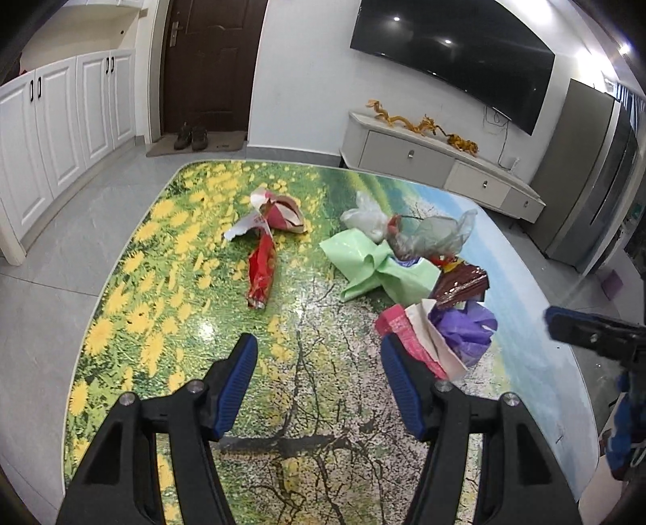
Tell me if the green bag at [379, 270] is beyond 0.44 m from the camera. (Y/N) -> N
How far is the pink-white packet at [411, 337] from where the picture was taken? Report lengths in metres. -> 0.157 m
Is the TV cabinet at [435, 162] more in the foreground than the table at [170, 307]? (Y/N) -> N
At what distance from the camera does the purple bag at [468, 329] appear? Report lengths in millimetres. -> 143 mm
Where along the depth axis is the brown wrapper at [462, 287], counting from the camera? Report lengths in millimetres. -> 159 mm
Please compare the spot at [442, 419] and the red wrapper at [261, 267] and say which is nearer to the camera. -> The spot at [442, 419]
